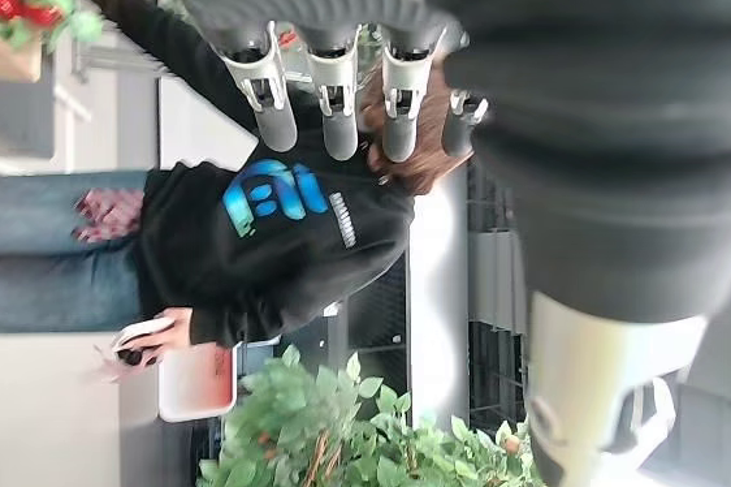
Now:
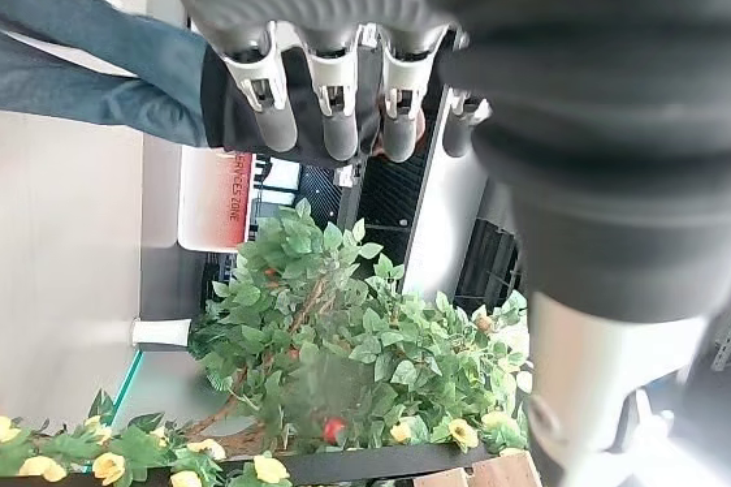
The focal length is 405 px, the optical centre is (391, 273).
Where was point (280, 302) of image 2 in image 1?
[280, 474]
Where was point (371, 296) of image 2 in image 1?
[381, 438]
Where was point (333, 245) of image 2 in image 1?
[329, 391]
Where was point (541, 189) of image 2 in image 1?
on the gripper
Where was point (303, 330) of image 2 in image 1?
out of view
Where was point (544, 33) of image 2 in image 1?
on the gripper
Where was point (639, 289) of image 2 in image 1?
on the gripper
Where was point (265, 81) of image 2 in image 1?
on the gripper
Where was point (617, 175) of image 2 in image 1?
on the gripper
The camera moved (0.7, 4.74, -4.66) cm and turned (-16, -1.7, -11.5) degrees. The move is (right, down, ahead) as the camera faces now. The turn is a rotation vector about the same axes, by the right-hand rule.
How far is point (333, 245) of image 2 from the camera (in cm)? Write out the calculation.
Match in image 1: (329, 391)
Lens distortion: small
With the camera's turn undone = (329, 391) rotated by (16, 1.7, 11.5) degrees = (333, 262)
Shift in y = 262 − 245 = 17 px
Pixels from centre = 262 − 273 = -11 px
Depth = (focal length × move down − pixels from centre × move ahead) / shift = (405 × 4.74 − (-11) × (-4.66)) / 17 = (1919.7 − 51.26) / 17 = 1868.44 / 17 = 109.9 cm
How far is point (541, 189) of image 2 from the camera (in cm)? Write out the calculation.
Match in image 1: it moves with the camera, so can't triangulate
Estimated depth ≈ 7.6 cm
